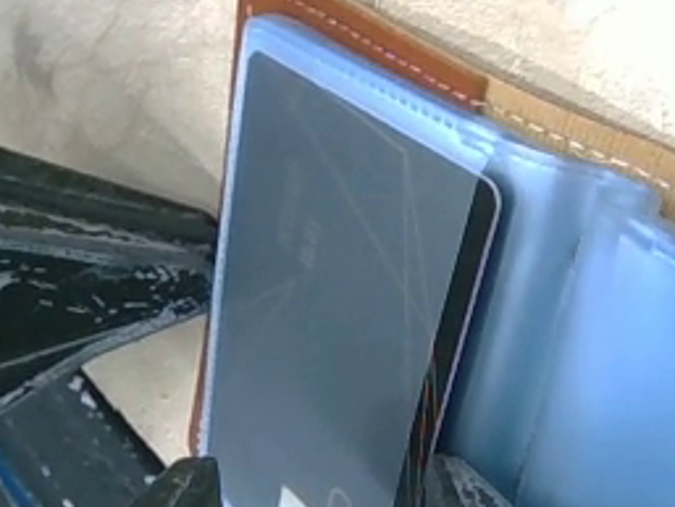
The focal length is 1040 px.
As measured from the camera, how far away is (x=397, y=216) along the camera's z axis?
139mm

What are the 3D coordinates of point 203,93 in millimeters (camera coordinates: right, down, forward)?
(-25, -29, 194)

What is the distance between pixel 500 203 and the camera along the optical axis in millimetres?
125

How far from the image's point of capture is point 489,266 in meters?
0.13

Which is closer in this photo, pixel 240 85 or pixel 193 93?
pixel 240 85

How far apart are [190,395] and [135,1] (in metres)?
0.08

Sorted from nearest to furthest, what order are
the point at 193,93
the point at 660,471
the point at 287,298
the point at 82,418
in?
the point at 660,471 < the point at 287,298 < the point at 193,93 < the point at 82,418

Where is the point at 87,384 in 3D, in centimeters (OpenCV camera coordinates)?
(-6.4, 3.4, 26.1)

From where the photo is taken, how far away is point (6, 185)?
0.17 m

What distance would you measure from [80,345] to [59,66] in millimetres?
78

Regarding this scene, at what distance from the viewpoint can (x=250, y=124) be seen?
0.531 ft

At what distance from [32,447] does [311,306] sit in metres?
0.17

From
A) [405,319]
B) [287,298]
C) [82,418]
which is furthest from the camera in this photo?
[82,418]

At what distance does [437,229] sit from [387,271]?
0.01 m

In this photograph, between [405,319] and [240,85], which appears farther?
[240,85]

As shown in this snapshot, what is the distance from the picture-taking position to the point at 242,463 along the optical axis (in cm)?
18.2

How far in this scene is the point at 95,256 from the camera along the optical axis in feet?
0.56

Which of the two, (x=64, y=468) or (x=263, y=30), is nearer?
(x=263, y=30)

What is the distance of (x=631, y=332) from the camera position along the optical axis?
116 mm

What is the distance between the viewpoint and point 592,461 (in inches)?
4.83

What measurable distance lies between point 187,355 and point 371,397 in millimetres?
77

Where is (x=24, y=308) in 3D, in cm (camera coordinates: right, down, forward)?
(-5.5, 1.0, 18.0)

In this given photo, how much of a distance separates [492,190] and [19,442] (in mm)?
219
